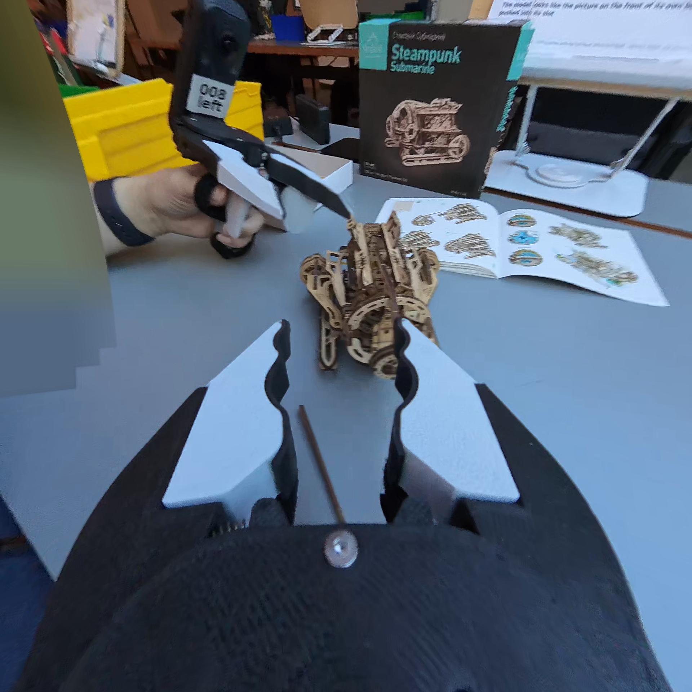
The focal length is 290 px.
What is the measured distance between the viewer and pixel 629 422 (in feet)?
0.67

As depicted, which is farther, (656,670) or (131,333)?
(131,333)

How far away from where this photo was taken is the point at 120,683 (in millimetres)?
37

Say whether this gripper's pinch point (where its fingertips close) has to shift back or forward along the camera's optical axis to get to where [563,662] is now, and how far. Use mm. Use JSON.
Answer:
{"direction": "back", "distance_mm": 114}

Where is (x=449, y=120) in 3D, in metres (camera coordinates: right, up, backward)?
(0.131, 0.287, -0.368)

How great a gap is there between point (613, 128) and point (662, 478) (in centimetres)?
130.1

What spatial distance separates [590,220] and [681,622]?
0.41m

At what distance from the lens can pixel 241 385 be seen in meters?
0.09

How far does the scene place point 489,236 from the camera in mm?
339

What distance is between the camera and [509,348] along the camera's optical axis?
0.818ft

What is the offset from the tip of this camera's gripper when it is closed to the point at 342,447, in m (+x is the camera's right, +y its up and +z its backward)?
(0.000, -0.082, -0.045)

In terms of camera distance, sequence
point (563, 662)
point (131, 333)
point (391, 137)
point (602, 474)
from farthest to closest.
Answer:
point (391, 137) > point (131, 333) > point (602, 474) > point (563, 662)

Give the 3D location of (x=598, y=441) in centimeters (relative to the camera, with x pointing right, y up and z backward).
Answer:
(17.2, -6.5, -19.7)

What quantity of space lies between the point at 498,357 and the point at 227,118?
527 millimetres

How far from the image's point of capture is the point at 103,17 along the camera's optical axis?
74.1 cm

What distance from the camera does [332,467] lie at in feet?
0.62

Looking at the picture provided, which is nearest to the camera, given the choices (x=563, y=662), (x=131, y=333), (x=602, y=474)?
(x=563, y=662)

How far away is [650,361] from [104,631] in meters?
0.34

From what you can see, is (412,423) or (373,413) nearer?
(412,423)

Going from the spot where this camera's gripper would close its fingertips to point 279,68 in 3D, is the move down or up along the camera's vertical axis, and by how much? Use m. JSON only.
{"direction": "up", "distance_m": 1.692}

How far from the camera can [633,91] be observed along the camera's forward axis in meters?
0.31

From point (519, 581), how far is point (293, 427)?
0.18m

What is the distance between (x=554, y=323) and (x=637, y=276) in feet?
0.44

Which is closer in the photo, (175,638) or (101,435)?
(175,638)

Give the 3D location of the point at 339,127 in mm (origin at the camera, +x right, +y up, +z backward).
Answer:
(-14, 497, -661)

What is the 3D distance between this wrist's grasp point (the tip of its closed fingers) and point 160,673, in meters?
0.13

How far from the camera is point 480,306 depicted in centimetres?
28.3
